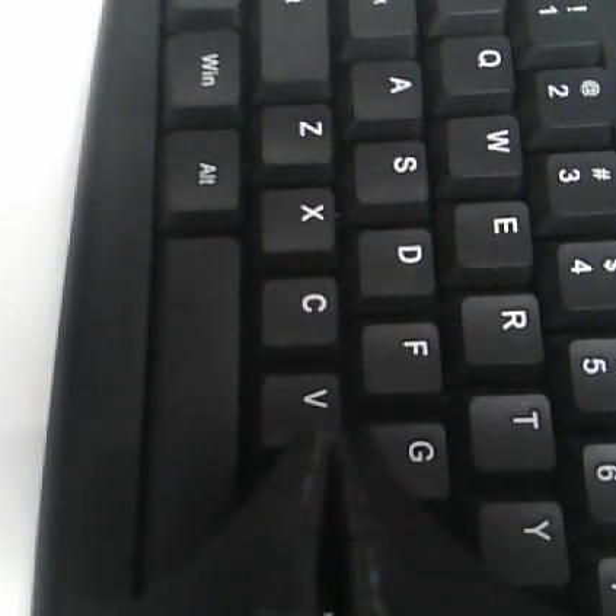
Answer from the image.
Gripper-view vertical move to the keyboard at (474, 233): Up
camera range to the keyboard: 142 millimeters
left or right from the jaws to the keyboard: Right
